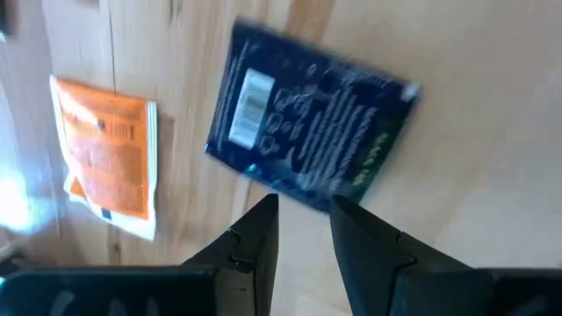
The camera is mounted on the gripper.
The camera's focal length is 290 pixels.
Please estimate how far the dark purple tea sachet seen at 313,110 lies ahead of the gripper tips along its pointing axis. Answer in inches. 1
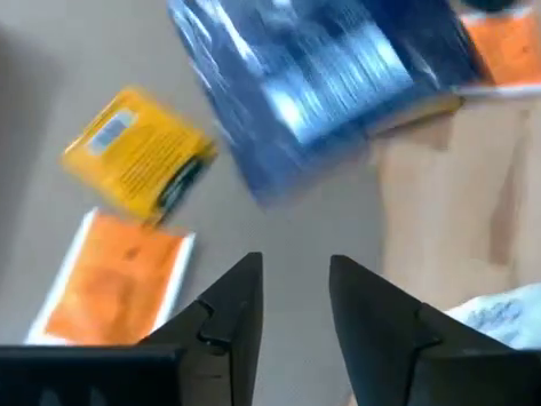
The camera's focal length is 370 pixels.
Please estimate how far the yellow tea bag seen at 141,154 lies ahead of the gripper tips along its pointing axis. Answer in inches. 5
